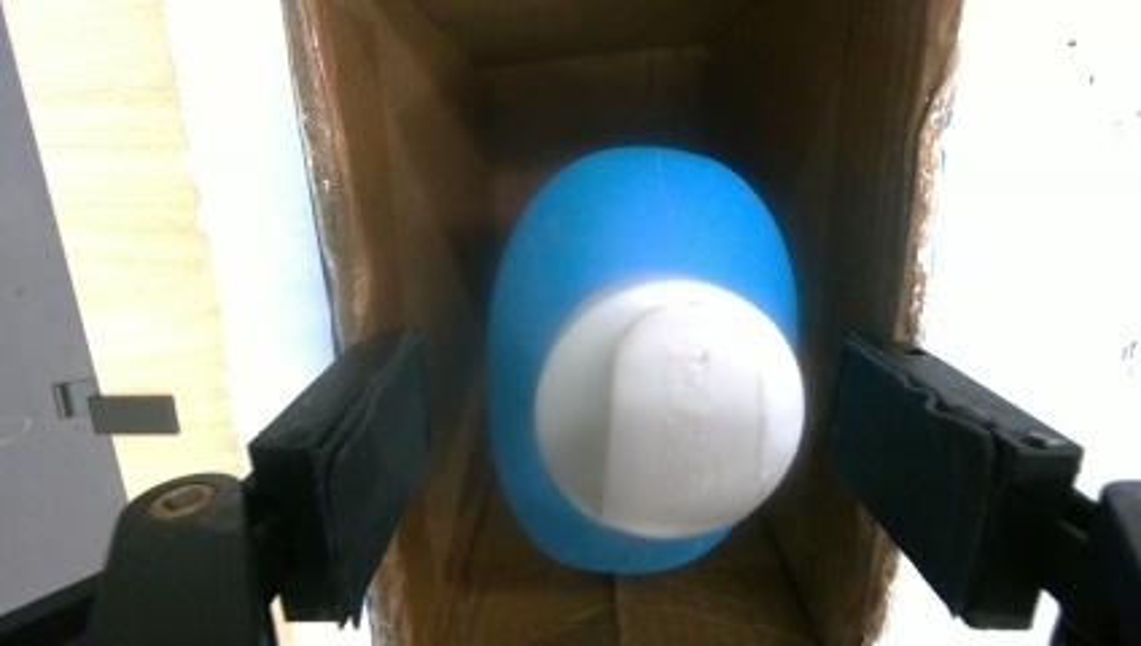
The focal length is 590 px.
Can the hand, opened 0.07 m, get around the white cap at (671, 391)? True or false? true
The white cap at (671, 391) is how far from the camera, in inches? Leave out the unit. 2.8
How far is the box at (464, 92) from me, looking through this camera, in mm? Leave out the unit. 193
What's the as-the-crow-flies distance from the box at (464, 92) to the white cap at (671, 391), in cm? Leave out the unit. 15.6
